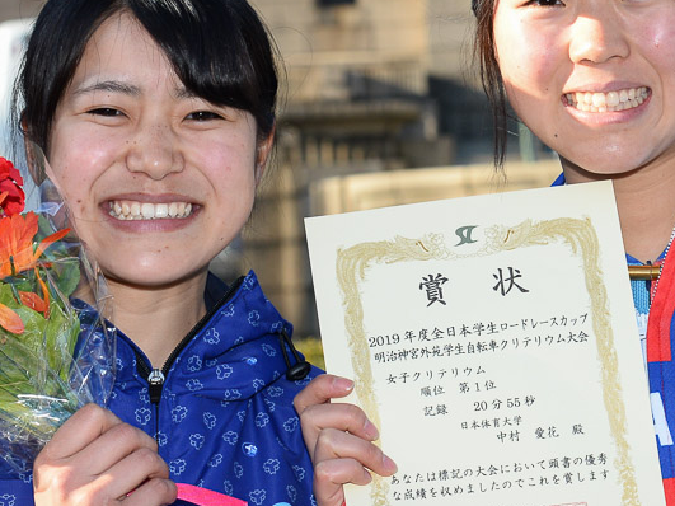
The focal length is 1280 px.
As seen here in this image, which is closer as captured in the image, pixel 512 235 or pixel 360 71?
pixel 512 235

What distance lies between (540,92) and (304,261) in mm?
8213

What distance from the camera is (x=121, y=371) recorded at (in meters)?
2.20

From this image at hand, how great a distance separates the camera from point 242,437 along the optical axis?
2194 millimetres

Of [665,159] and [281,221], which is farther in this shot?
[281,221]

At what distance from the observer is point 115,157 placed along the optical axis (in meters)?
2.13

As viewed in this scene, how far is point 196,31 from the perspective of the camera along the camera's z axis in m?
2.17

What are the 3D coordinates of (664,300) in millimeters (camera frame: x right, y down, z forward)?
(535, 78, 2076)

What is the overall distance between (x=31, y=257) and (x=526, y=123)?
0.87 m

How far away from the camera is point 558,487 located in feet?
6.66

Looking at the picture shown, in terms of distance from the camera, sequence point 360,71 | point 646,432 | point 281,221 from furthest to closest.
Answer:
point 360,71 → point 281,221 → point 646,432

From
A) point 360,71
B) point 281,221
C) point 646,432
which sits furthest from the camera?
point 360,71

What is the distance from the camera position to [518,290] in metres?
2.10

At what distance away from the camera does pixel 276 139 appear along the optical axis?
254 centimetres

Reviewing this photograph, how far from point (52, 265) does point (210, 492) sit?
0.43m

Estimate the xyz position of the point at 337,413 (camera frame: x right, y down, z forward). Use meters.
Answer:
(0.00, 0.26, 2.08)

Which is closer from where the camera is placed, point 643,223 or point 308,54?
point 643,223

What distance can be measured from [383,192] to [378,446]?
7.03 m

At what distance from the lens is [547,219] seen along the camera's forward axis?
210 cm

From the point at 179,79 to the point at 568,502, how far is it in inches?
37.0

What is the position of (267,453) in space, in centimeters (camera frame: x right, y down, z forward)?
(-12, 34, 218)

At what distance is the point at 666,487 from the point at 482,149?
57.9 feet

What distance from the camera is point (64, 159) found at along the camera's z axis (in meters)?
2.16
